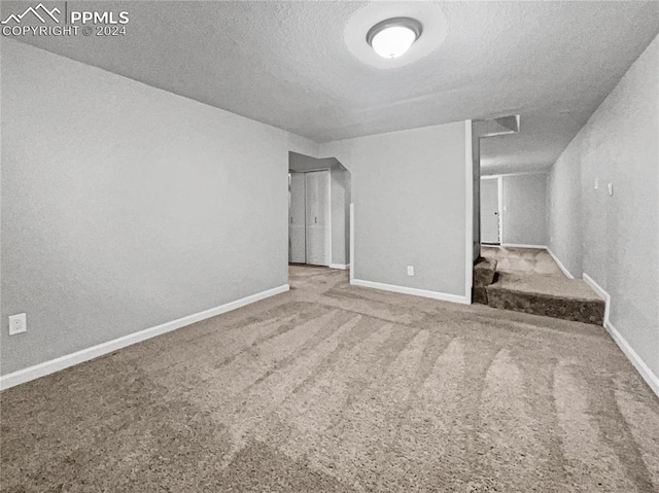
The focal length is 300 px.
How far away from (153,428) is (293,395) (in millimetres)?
736

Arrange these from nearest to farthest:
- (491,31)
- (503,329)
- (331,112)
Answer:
(491,31), (503,329), (331,112)

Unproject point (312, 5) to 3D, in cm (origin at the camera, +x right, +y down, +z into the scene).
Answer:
(-9, -130, 160)

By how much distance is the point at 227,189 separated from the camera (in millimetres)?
3352

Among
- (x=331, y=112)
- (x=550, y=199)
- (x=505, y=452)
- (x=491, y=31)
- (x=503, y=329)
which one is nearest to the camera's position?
(x=505, y=452)

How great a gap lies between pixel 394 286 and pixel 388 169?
65.2 inches

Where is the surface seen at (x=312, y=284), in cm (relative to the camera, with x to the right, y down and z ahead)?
(-27, 60, 467)

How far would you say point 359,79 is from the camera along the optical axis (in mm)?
2496

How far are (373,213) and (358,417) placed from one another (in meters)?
3.11

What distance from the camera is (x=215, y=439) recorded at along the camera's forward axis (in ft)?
4.70

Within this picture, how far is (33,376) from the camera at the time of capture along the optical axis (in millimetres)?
1997

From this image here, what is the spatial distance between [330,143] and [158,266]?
3133 mm

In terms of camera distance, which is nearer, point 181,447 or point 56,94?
point 181,447

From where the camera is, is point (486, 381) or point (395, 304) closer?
point (486, 381)

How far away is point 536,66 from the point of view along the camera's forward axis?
7.46ft

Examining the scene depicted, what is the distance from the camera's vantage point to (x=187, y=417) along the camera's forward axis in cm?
160

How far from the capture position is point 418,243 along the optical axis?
398 centimetres

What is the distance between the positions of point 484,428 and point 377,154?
3536 mm

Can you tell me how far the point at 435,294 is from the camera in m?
3.87

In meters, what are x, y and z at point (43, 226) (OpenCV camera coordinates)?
(-1.96, -0.13, 2.03)

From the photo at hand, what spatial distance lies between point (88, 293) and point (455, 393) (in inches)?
106

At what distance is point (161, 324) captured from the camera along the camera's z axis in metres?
2.74
